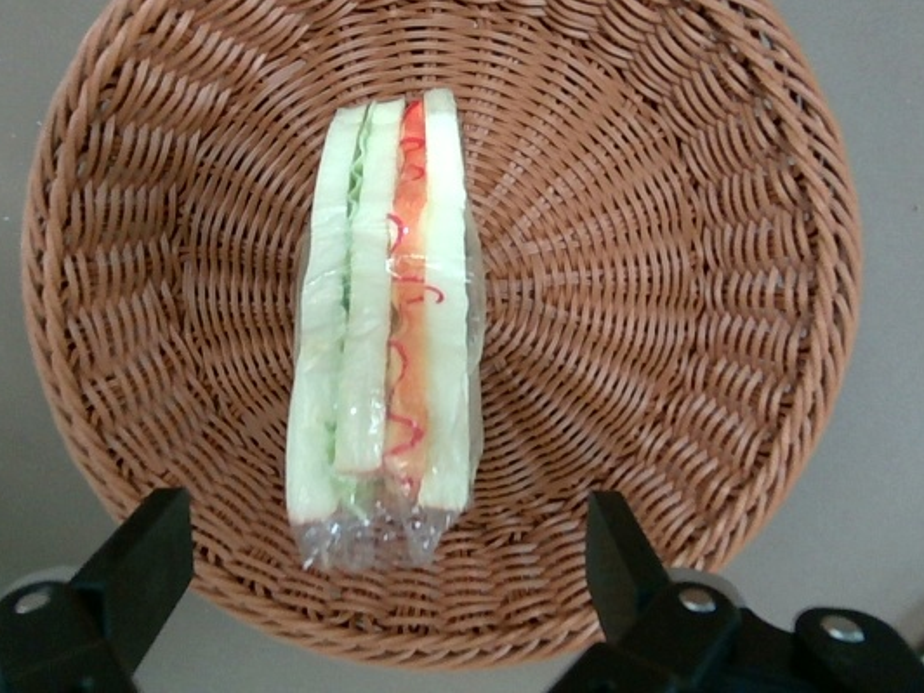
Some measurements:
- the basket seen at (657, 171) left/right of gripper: Right
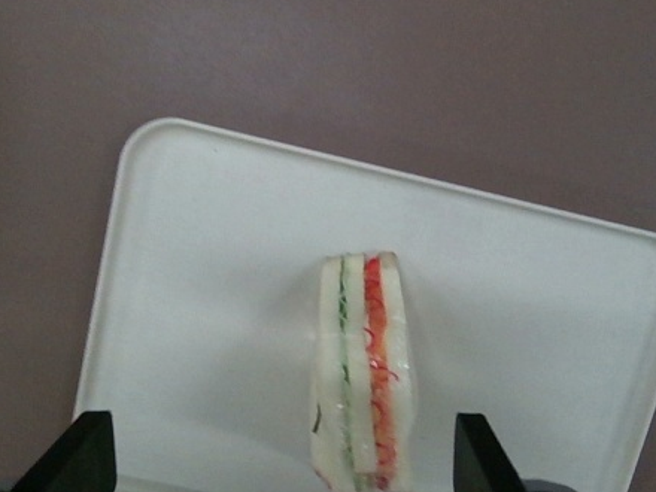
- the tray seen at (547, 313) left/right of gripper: Right
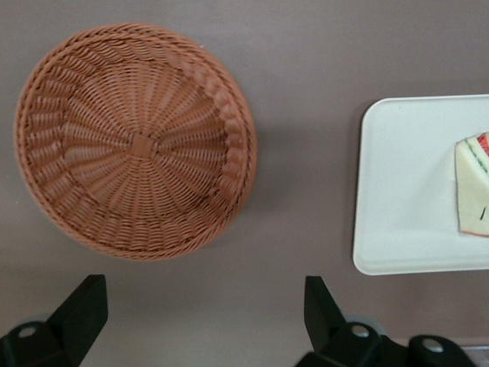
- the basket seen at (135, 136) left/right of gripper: Left
